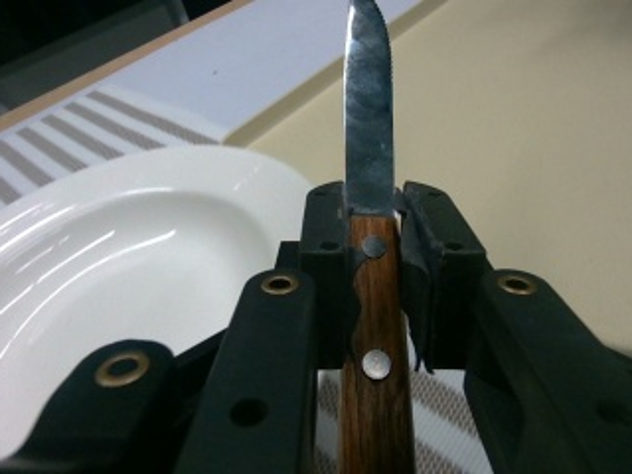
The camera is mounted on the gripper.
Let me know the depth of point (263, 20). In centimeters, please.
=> 48.1
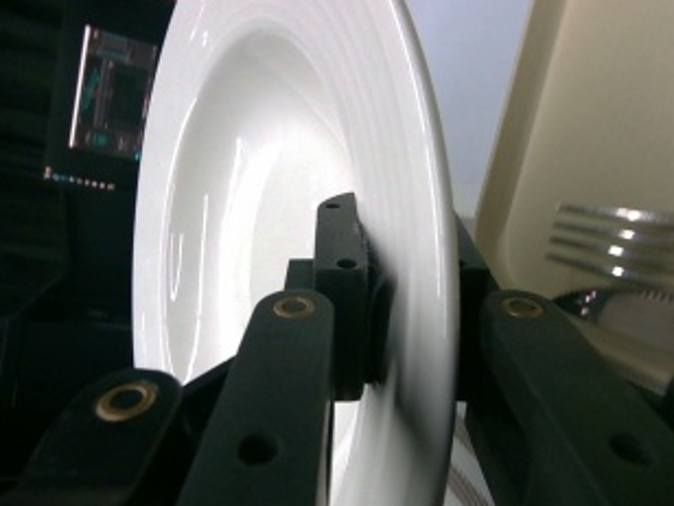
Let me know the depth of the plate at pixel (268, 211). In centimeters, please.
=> 20.4
